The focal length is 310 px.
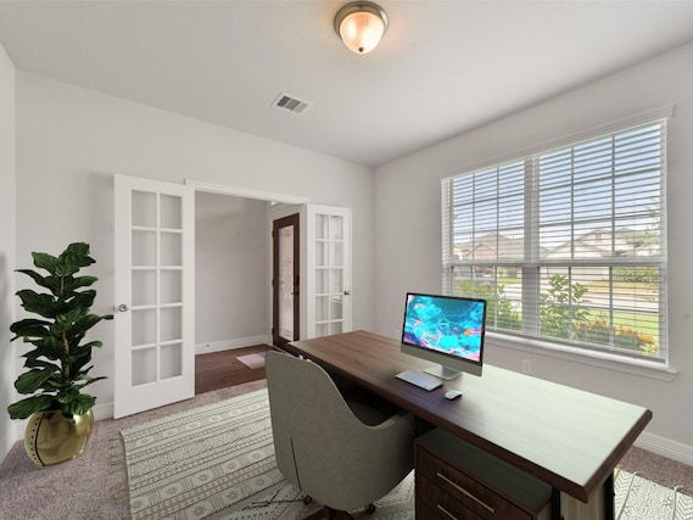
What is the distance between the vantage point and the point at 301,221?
13.2 feet

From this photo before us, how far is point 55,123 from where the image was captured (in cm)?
254

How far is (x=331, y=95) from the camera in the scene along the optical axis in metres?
2.72

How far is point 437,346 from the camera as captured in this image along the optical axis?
1.57m

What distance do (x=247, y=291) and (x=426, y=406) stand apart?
443cm

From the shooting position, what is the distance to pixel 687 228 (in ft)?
6.72

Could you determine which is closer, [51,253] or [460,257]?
[51,253]

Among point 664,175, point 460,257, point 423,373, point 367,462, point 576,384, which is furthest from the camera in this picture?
point 460,257

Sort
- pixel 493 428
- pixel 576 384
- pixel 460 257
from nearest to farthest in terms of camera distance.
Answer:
pixel 493 428 < pixel 576 384 < pixel 460 257

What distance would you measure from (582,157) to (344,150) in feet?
8.27

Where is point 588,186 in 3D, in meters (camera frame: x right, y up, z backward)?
(1.96, 0.59, -2.50)

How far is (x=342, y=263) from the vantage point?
14.0 ft

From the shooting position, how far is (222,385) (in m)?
3.39

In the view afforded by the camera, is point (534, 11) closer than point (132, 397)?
Yes

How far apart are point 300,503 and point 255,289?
3.91 m

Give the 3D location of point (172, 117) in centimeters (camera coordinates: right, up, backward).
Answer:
(-168, 138, -305)

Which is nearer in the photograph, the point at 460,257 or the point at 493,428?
the point at 493,428

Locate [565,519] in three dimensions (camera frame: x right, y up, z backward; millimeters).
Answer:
(703, -831, -991)

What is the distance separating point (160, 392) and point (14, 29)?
2.82 meters

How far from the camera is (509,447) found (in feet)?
3.15

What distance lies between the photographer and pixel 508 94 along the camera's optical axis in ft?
8.67

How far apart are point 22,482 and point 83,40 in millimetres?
2795

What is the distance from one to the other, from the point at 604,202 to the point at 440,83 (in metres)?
1.59
